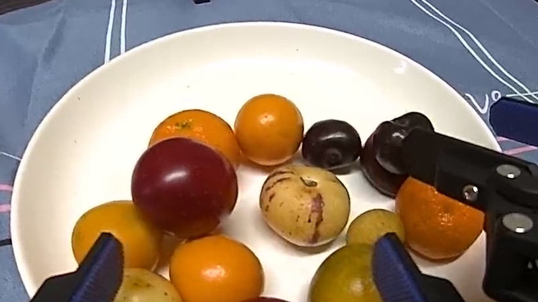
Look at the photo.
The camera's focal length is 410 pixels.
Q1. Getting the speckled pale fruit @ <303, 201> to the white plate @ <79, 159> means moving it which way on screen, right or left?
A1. left

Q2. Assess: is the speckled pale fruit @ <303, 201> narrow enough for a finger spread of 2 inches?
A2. yes

